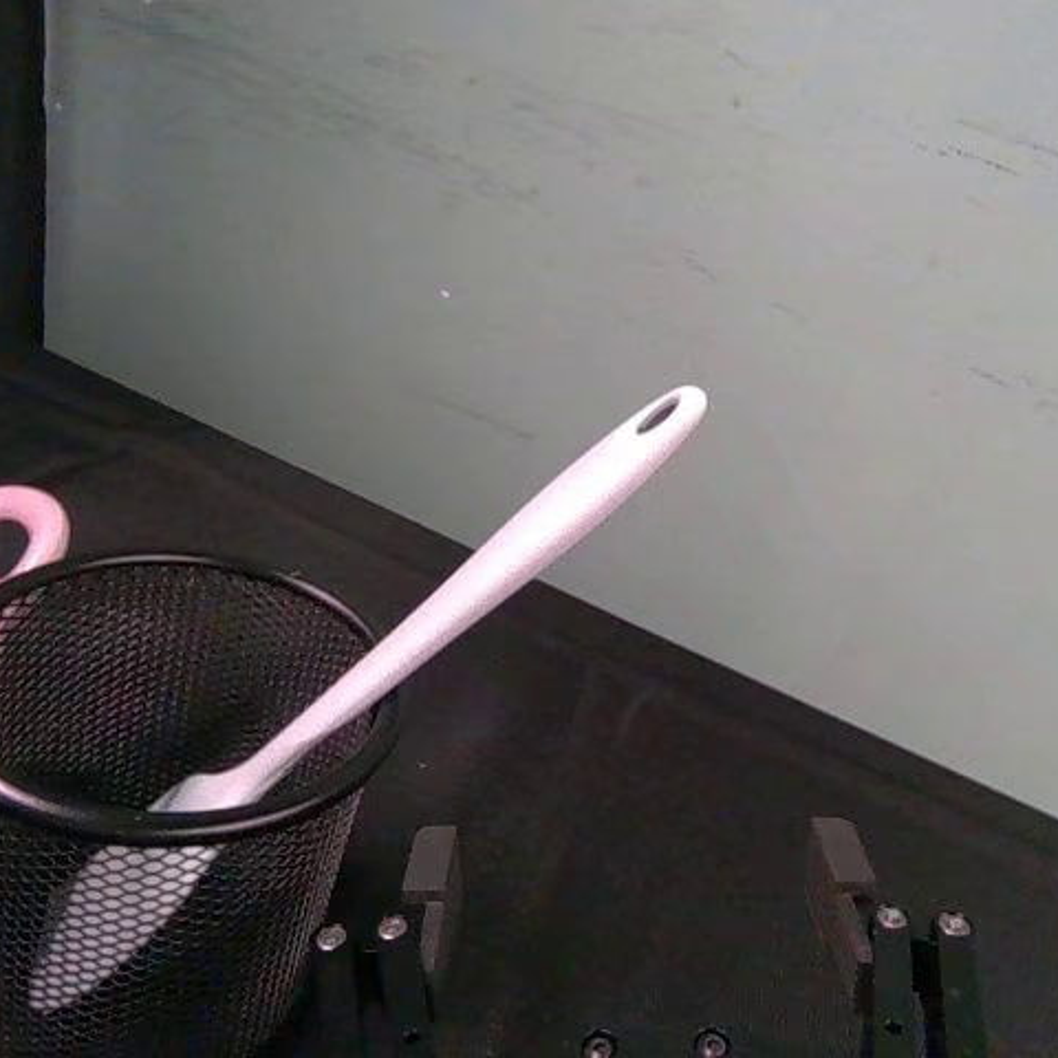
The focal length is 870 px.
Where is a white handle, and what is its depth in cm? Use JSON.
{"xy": [607, 474], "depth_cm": 17.3}
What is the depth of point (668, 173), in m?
0.651
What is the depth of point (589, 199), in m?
0.676
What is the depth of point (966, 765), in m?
0.754
